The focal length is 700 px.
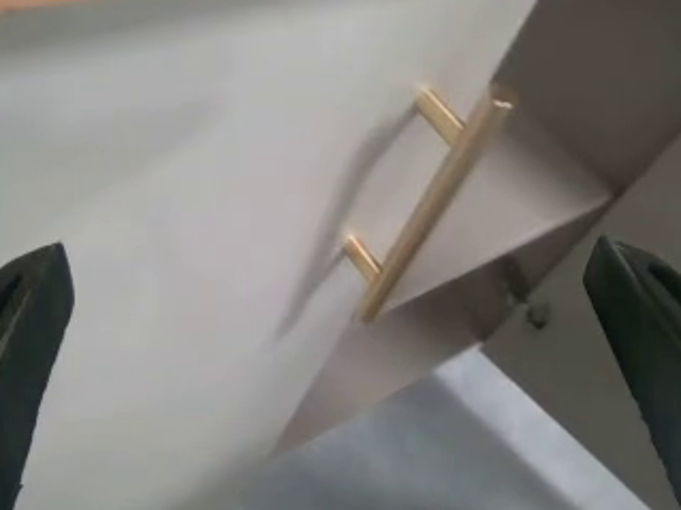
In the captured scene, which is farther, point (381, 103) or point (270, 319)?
point (270, 319)

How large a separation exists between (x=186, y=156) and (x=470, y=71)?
13.4cm

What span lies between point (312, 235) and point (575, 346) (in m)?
0.589

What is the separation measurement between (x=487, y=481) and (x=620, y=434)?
0.205 metres

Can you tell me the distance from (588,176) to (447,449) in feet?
1.451

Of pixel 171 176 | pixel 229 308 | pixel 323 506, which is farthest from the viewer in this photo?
pixel 323 506

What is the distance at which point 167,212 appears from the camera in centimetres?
22.8

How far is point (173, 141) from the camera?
0.201m

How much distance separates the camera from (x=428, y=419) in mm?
972

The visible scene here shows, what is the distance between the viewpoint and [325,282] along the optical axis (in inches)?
14.84

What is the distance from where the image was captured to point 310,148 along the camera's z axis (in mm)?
255

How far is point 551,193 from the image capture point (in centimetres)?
67.4

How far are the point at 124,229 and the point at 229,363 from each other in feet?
0.574

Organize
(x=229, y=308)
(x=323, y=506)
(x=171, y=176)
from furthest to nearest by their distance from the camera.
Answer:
(x=323, y=506)
(x=229, y=308)
(x=171, y=176)

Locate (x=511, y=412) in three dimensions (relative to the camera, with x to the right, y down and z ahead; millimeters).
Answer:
(253, 234, 1033)

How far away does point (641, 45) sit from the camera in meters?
0.645

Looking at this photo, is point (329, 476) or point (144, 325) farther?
point (329, 476)

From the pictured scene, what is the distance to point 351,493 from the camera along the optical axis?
34.44 inches

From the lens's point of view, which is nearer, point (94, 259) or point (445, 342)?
point (94, 259)

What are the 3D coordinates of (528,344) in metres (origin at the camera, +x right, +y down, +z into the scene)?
(0.232, 0.111, 0.867)

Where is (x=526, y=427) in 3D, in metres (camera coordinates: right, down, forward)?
(0.275, 0.256, 1.030)

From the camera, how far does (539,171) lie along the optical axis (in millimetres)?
683

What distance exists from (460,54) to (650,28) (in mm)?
441
